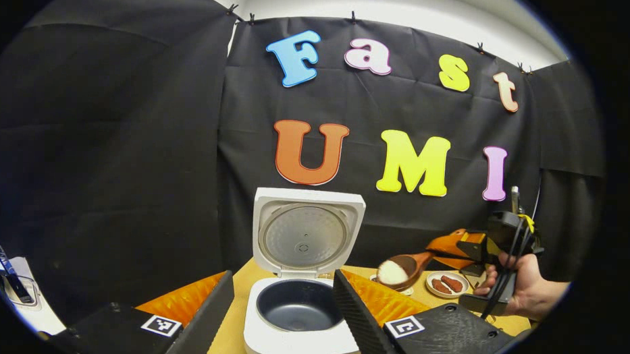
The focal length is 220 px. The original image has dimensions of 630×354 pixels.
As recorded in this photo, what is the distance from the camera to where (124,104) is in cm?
43.9

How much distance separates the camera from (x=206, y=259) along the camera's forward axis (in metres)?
0.811

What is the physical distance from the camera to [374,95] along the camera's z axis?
0.845 meters

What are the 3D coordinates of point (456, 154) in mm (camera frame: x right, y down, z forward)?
(637, -119, 813)

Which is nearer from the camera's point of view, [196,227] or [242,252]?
[196,227]

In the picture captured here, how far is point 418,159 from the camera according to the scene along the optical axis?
2.750 ft

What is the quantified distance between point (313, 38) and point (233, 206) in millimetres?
978

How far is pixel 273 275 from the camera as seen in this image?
0.652m

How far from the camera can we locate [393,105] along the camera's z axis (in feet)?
2.749

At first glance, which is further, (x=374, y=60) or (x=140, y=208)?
(x=374, y=60)

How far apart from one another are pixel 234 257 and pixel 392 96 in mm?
1103

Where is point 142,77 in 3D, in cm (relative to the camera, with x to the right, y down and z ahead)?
(-55.9, -39.2, 47.0)

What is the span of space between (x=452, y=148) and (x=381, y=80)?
0.456m

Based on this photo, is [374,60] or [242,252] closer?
[374,60]

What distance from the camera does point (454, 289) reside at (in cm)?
55.7

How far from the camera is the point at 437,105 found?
0.802 m

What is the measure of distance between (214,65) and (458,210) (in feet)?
4.283
